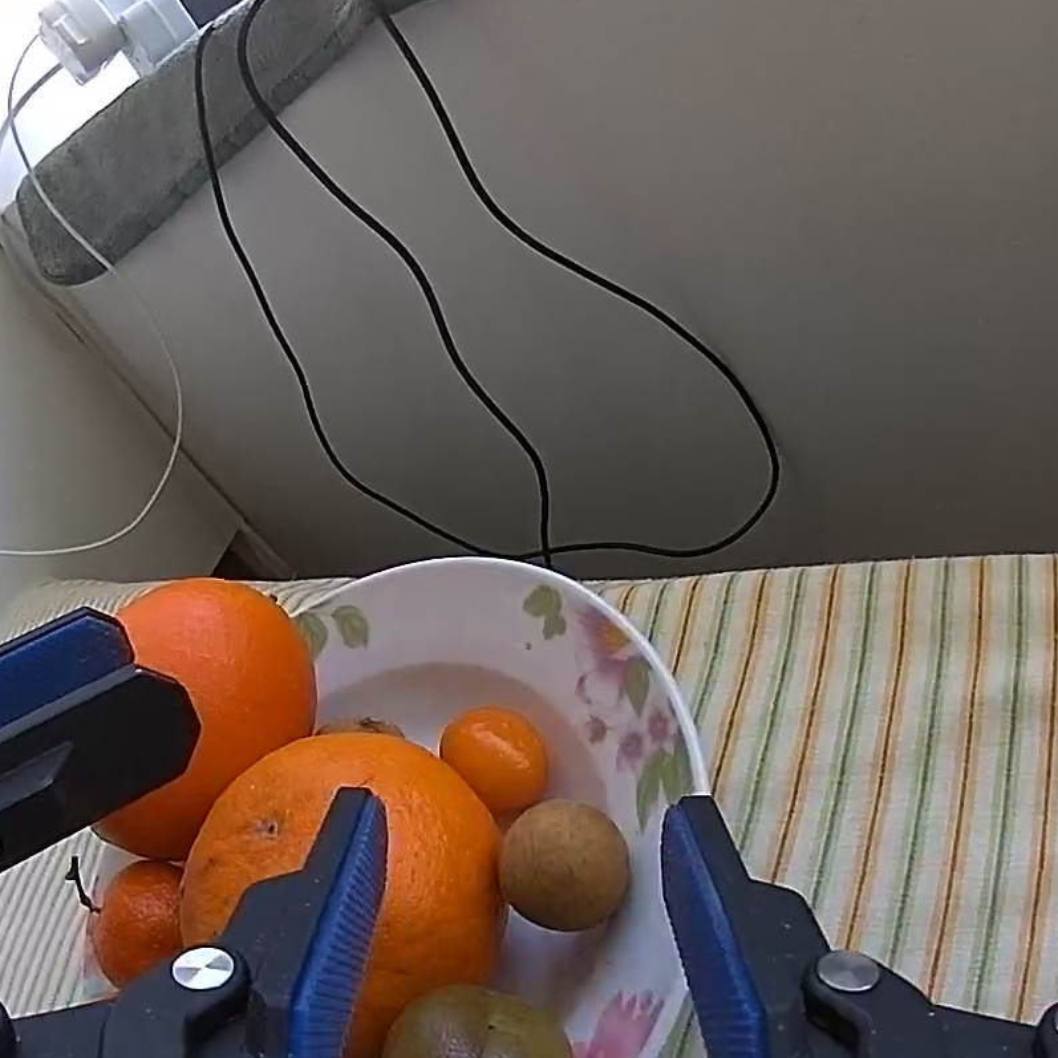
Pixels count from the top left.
### is the brown fruit located at (566, 856) over 5 cm wide
(yes/no)
No

### which one is more distant the white plate located at (426, 640) or the brown fruit located at (566, 856)
white plate

### The white plate located at (426, 640) to the brown fruit located at (566, 856), how far (cm)? Round it. Digits only.
9

